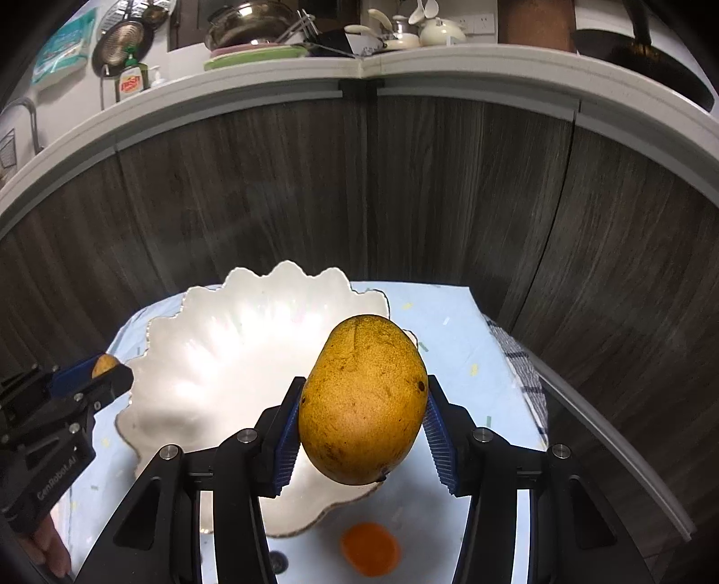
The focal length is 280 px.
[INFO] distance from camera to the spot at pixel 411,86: 0.317 metres
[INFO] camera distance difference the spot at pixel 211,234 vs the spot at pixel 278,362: 0.128 metres
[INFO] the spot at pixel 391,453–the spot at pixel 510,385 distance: 0.225 metres
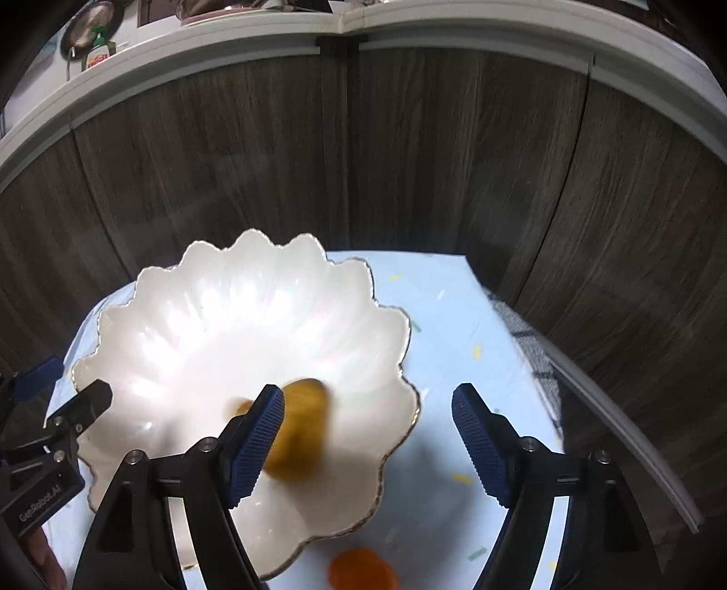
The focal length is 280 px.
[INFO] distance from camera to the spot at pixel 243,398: 0.204 metres
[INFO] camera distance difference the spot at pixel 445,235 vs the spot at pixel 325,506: 0.247 metres
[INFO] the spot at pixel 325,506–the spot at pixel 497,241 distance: 0.323 metres
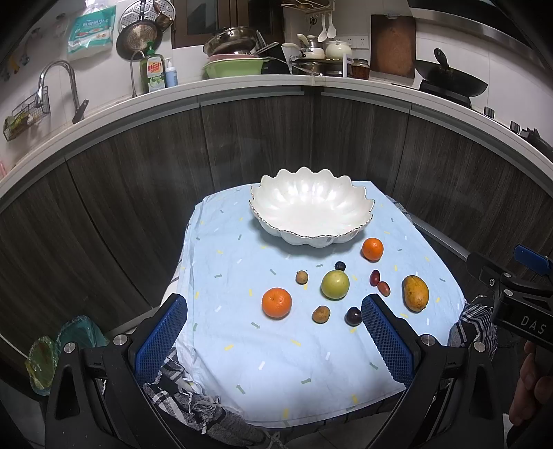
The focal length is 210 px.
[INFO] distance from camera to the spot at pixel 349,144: 0.666 metres
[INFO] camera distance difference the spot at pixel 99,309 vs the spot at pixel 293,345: 0.275 metres
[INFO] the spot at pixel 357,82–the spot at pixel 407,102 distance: 0.166 metres
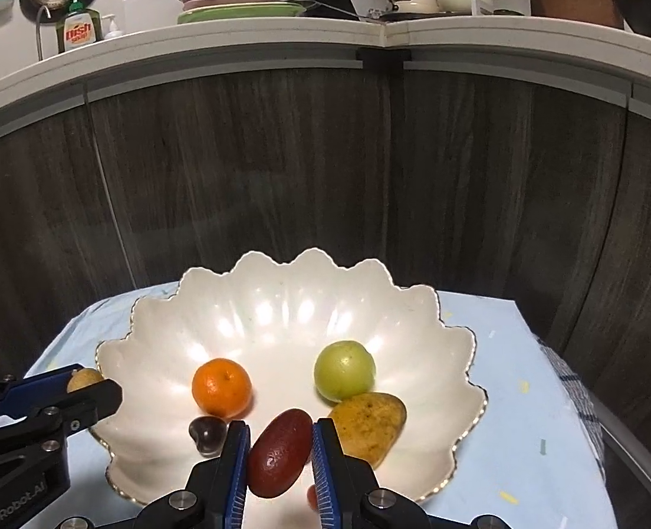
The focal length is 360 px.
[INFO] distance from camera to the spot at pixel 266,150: 0.499 metres
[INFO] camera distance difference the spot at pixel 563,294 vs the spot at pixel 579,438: 0.136 metres
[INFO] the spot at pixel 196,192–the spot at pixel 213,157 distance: 0.055 metres
